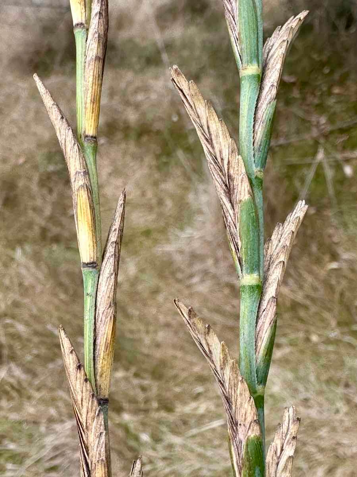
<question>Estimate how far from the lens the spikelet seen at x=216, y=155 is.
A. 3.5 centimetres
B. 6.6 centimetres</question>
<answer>B. 6.6 centimetres</answer>
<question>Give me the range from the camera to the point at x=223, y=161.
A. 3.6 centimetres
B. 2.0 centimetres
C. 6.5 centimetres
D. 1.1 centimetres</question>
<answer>C. 6.5 centimetres</answer>
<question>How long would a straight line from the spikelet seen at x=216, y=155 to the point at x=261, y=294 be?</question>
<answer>1.3 centimetres</answer>
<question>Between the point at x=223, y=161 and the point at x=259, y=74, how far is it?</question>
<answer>0.9 centimetres</answer>
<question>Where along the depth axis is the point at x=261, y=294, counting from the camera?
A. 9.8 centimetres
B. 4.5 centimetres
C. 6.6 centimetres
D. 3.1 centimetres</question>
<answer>C. 6.6 centimetres</answer>
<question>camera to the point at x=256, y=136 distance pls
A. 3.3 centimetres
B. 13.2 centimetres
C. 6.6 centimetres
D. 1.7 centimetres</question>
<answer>C. 6.6 centimetres</answer>
